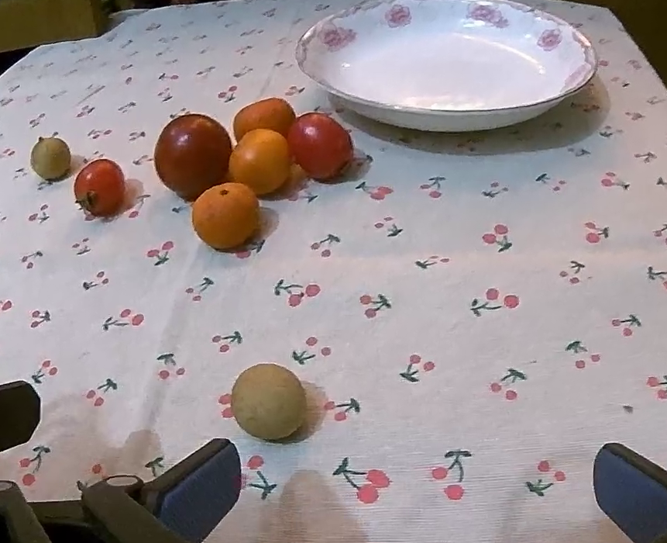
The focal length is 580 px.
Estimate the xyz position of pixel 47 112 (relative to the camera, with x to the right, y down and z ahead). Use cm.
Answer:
(-22.3, -12.3, 39.3)

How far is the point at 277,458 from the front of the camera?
0.614 feet

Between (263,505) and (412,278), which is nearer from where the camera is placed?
(263,505)

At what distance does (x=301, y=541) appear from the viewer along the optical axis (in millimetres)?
166

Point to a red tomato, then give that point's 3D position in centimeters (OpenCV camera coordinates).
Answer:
(319,145), at (-0.8, -6.2, 27.9)

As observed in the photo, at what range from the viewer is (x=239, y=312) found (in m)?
0.235

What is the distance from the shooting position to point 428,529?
0.536ft

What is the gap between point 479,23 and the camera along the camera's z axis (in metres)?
0.377

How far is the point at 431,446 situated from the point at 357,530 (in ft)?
0.127

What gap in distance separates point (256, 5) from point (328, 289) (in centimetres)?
36.7

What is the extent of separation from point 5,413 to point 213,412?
0.081m

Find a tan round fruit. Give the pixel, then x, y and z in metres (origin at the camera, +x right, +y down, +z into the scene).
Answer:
(51, 157), at (-0.173, -0.070, 0.316)

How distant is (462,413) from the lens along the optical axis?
19.1cm

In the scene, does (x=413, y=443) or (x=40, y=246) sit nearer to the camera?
(x=413, y=443)

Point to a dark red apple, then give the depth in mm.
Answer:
(191, 155), 279 mm

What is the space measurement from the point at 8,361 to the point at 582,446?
24.0 centimetres

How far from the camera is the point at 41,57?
0.484 m

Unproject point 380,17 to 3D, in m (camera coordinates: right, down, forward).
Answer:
(0.029, -0.182, 0.383)

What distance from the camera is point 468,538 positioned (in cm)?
15.9

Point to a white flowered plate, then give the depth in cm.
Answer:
(445,65), 35.8 cm

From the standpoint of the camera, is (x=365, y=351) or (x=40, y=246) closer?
(x=365, y=351)
